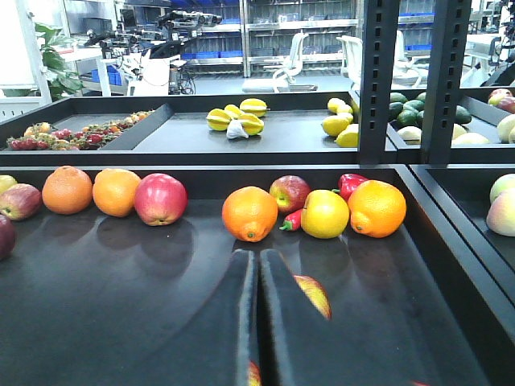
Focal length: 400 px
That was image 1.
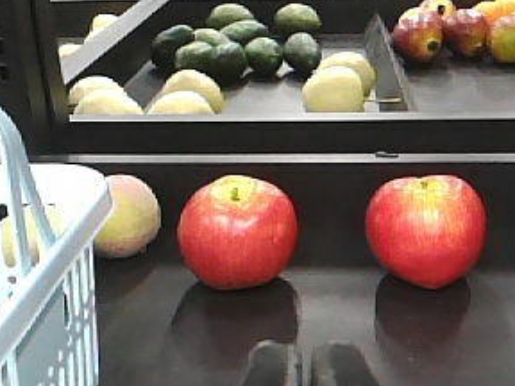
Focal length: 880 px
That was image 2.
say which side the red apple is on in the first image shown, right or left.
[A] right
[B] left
[B] left
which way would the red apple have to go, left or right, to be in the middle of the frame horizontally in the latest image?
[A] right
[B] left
[B] left
